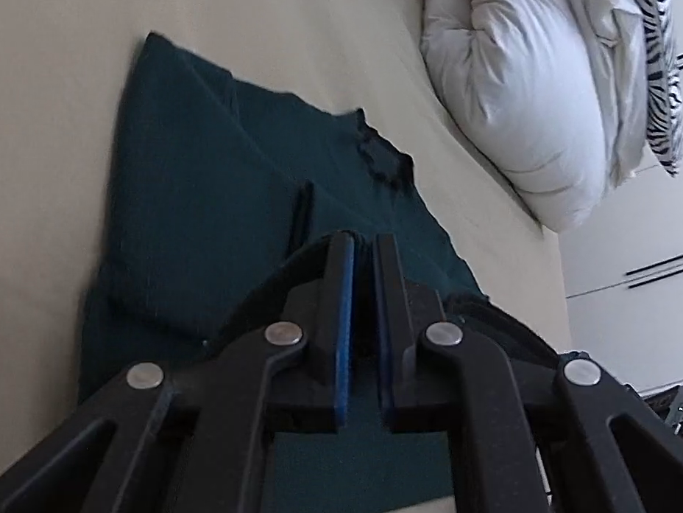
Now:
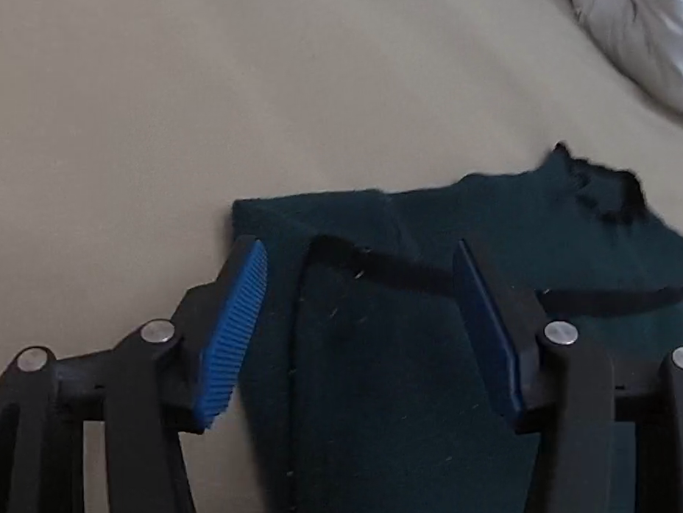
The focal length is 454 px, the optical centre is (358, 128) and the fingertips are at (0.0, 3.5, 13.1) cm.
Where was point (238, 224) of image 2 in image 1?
[146, 46]
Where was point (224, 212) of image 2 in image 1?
[139, 36]
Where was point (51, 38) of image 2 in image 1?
out of view
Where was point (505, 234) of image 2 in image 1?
[299, 139]
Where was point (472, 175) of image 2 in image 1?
[291, 94]
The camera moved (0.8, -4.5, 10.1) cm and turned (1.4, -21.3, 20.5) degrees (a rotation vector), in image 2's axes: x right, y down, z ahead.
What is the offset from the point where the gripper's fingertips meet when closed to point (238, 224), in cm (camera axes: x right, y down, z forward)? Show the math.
In image 1: (146, 46)
Lens distortion: significant, but it mostly cancels in the depth
Without the rotation = (146, 46) rotated by (-1.4, 21.3, -20.5) degrees = (314, 108)
Disparity in y = 108 - 224 = -116 px
Pixels from centre = 108 - 128 = -20 px
Depth = (focal length × move down - pixels from centre × move ahead) / disparity = (454 × (-4.5) - (-20) × 10.1) / (-116) = (-2043 - (-202)) / (-116) = -1841 / (-116) = 15.9 cm
Right of the camera ≈ -4.4 cm
Down from the camera ≈ 3.5 cm
Offset = (right, down, depth) - fingertips = (-4.4, 3.5, 15.9) - (0.0, 3.5, 13.1) = (-4.4, 0.0, 2.8) cm
Between the fingers? no
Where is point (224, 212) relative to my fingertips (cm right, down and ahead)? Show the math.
In image 1: (139, 36)
Lens distortion: significant, but it mostly cancels in the depth
Without the rotation = (139, 36) rotated by (-1.4, 21.3, -20.5) degrees = (306, 102)
Disparity in y = 102 - 212 = -110 px
Pixels from centre = 102 - 128 = -26 px
Depth = (focal length × move down - pixels from centre × move ahead) / disparity = (454 × (-4.5) - (-26) × 10.1) / (-110) = (-2043 - (-262.6)) / (-110) = -1780.4 / (-110) = 16.2 cm
Right of the camera ≈ -5.0 cm
Down from the camera ≈ 3.1 cm
Offset = (right, down, depth) - fingertips = (-5.0, 3.1, 16.2) - (0.0, 3.5, 13.1) = (-5.0, -0.4, 3.1) cm
Between the fingers? no
